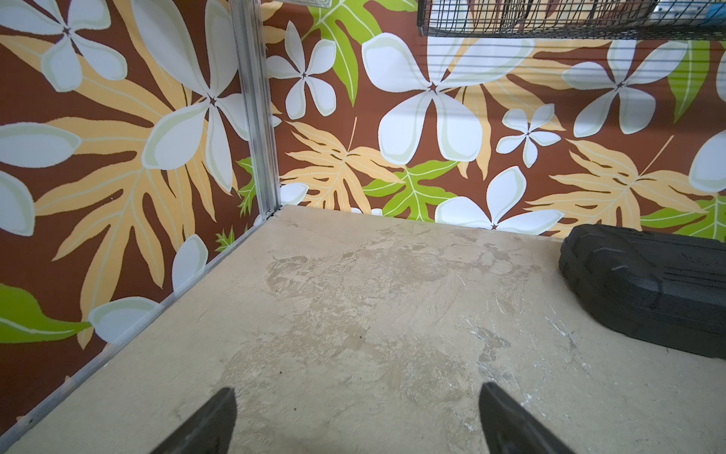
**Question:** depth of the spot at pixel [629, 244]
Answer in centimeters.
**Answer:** 29.4 cm

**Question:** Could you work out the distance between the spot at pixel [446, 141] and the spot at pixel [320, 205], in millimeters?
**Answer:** 287 mm

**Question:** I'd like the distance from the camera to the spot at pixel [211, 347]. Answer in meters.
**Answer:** 0.245 m

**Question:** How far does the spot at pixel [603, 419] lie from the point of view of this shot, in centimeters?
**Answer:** 20.1 cm

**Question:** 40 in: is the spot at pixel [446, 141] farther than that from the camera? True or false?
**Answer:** false

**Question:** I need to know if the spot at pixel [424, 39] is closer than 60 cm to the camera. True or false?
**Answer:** true

